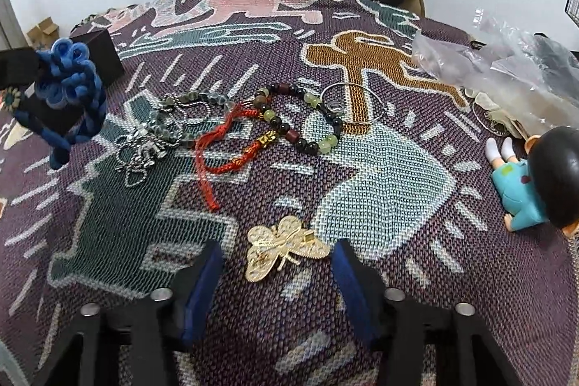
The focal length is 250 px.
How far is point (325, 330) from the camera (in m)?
0.100
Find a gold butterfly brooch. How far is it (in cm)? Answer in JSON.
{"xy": [272, 242], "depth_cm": 12.3}
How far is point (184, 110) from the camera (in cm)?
18.7
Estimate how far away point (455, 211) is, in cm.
13.2
